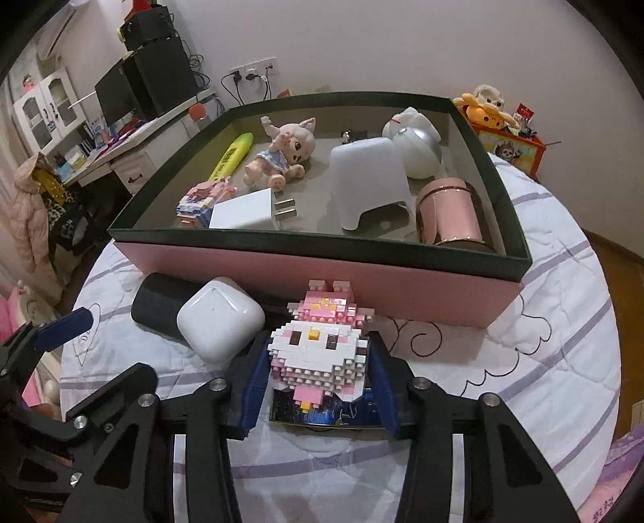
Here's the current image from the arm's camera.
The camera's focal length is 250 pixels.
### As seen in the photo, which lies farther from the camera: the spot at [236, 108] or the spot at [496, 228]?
the spot at [236, 108]

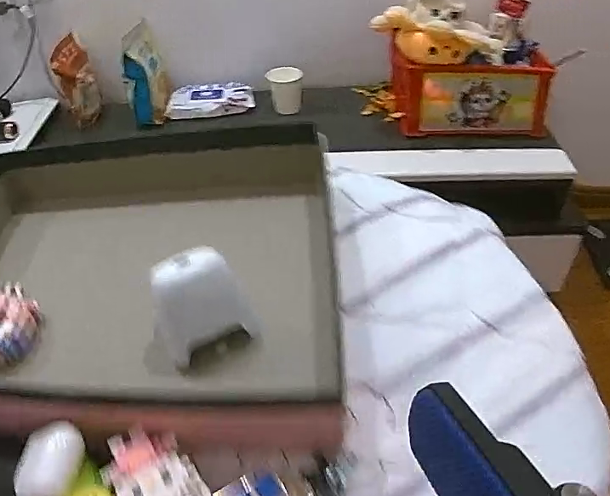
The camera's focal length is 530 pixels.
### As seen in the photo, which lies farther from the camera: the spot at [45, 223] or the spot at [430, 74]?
the spot at [430, 74]

